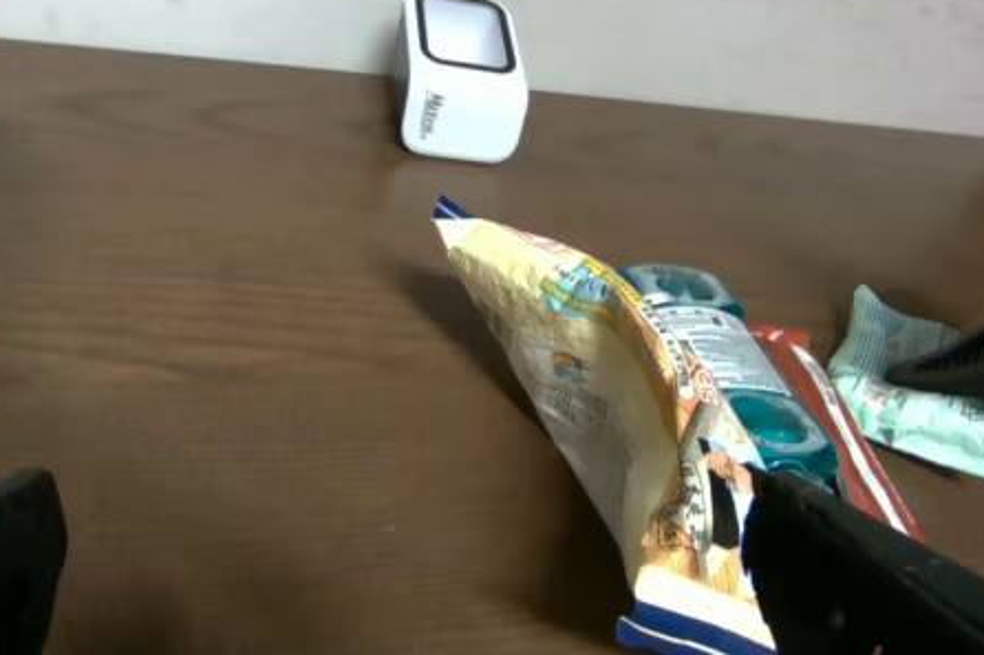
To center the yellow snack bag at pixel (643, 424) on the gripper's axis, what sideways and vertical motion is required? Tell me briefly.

You'd move 0.08 m to the right and 0.08 m down.

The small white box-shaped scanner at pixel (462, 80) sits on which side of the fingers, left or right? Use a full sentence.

Horizontally, the small white box-shaped scanner at pixel (462, 80) is offset from the gripper to the right.

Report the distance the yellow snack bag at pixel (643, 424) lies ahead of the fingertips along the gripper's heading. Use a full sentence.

Along the tool axis, the yellow snack bag at pixel (643, 424) sits beyond the tool tip by 0.12 m.

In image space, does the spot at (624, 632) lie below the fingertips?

Yes.

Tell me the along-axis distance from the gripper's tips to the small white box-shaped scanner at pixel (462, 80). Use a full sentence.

Looking down the gripper's axis, the fingertips are behind the small white box-shaped scanner at pixel (462, 80) by 0.43 m.

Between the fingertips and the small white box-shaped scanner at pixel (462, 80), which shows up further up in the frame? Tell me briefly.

In the frame, the small white box-shaped scanner at pixel (462, 80) appears further up.

